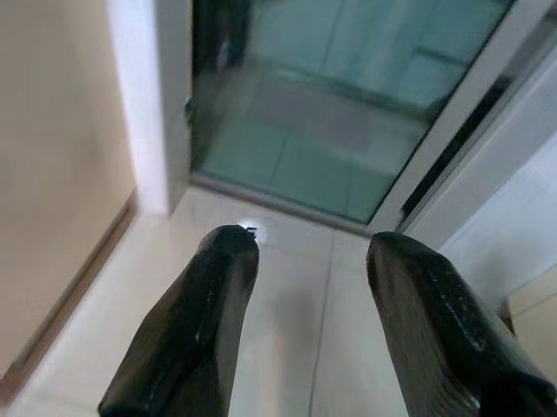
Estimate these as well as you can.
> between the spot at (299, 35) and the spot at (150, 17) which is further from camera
The spot at (299, 35)
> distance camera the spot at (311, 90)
86.9 cm
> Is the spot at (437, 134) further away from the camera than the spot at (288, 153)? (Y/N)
N
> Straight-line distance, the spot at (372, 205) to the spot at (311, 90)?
41.4 cm
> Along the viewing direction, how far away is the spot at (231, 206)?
97.9 cm
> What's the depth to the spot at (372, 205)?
109.4 cm
